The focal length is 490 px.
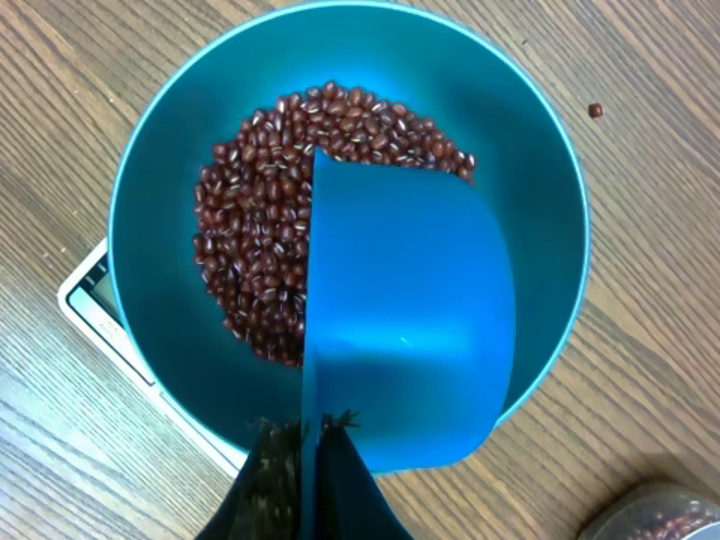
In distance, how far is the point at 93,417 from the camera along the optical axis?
0.906 ft

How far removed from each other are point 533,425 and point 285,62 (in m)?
0.242

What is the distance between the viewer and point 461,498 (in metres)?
0.301

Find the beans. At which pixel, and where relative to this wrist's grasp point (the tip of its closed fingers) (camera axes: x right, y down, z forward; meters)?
(276, 179), offset (-0.027, -0.073, 0.110)

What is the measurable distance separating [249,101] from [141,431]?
204 millimetres

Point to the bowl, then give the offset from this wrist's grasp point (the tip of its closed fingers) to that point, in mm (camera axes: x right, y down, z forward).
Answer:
(165, 135), offset (-62, -83, 76)

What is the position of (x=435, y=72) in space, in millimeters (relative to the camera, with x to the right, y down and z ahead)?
(28, -75, 187)

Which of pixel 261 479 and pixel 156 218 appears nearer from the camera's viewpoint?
pixel 261 479

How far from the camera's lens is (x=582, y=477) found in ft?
0.995

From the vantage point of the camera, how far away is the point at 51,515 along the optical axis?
0.935ft

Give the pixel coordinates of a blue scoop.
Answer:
(411,330)

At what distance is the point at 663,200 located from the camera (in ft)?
0.914

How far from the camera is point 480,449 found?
29.6cm

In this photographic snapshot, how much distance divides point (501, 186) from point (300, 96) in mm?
93

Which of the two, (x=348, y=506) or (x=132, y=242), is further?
(x=132, y=242)

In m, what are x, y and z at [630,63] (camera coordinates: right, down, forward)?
(0.141, -0.108, 0.265)

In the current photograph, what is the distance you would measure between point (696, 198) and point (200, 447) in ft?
1.029

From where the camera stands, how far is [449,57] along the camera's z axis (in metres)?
0.173

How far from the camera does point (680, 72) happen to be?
0.268m

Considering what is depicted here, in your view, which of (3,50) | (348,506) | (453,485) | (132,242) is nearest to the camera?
(348,506)
